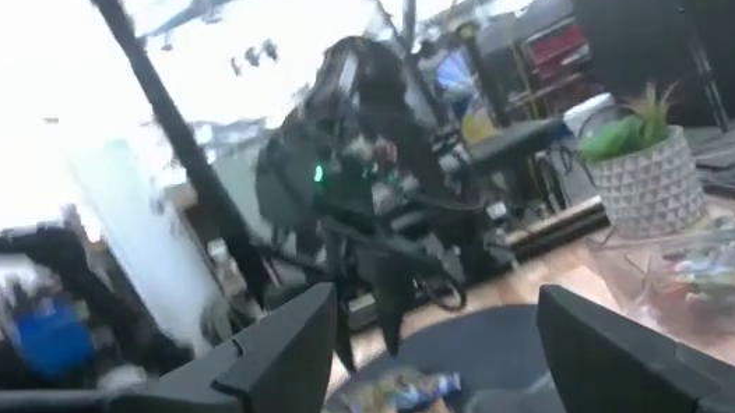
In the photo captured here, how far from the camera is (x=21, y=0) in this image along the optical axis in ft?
9.349

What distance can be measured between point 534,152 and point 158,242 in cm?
337.6

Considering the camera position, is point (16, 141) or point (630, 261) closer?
point (630, 261)

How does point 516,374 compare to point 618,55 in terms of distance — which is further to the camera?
point 618,55

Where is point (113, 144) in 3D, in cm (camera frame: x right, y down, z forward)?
(-205.1, -50.0, 380.0)

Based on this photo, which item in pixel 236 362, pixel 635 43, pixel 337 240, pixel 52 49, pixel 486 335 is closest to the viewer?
pixel 236 362

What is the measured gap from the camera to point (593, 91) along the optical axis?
13.455ft

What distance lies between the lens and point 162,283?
3697mm

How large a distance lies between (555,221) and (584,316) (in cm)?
82.8

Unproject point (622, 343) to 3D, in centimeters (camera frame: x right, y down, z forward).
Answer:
(4.2, 2.3, 7.1)

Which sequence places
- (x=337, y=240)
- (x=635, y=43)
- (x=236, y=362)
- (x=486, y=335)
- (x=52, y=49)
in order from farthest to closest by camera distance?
1. (x=635, y=43)
2. (x=52, y=49)
3. (x=486, y=335)
4. (x=337, y=240)
5. (x=236, y=362)

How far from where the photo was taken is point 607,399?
0.245ft

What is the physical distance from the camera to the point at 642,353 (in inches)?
2.65

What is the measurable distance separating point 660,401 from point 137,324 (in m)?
0.920

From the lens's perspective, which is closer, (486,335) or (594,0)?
(486,335)

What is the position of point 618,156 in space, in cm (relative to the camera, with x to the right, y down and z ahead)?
(36.0, -7.1, 62.9)

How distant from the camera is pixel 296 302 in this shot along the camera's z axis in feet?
0.302

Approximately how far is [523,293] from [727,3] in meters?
4.005

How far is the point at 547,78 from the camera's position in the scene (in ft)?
13.776

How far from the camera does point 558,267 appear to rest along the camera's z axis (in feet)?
2.268

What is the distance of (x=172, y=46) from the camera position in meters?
3.405

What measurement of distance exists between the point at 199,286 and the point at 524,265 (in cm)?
367.4

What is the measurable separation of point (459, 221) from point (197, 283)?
362.6cm
